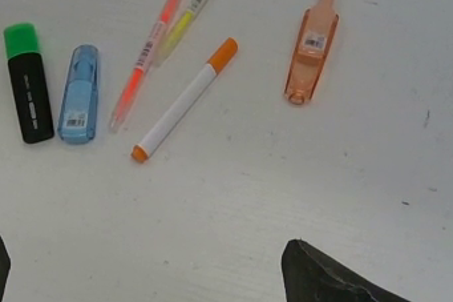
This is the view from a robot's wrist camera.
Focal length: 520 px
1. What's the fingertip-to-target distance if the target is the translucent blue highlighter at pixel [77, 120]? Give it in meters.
It's 0.250 m.
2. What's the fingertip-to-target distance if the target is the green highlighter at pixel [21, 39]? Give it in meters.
It's 0.322 m.
